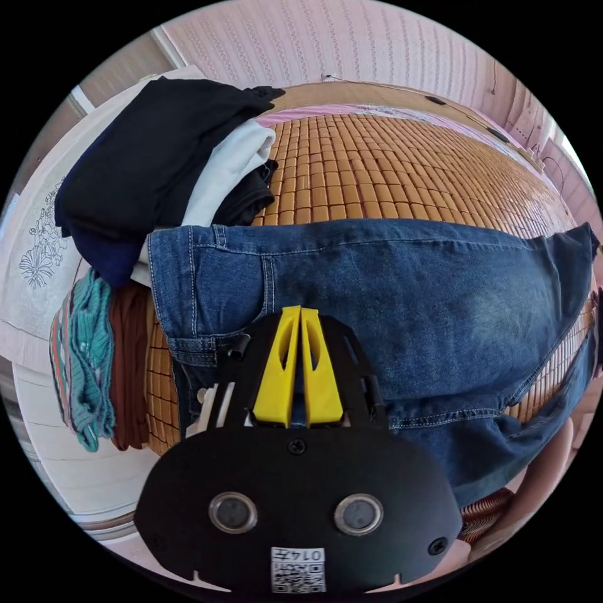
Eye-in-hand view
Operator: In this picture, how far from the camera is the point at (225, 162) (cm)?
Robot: 16.1 cm
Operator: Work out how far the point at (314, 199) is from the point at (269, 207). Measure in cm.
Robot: 7.1 cm
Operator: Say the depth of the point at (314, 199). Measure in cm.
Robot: 23.6 cm
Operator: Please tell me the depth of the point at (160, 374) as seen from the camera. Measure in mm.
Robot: 216 mm
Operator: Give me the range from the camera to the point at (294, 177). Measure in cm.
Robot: 26.1 cm
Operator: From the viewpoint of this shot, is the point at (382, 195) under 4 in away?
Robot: no
